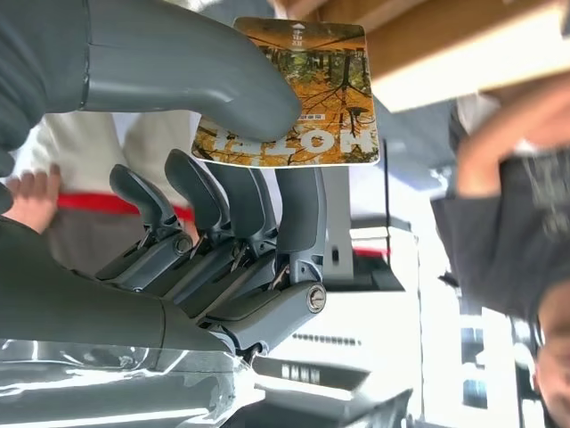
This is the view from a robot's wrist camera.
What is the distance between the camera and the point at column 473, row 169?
About 75.4 centimetres.
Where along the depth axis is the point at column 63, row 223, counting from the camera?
Looks like 63.2 centimetres.
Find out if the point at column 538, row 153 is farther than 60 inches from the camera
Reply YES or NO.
NO
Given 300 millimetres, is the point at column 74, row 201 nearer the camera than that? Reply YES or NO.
NO
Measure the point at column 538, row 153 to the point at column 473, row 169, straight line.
roughly 15.3 centimetres
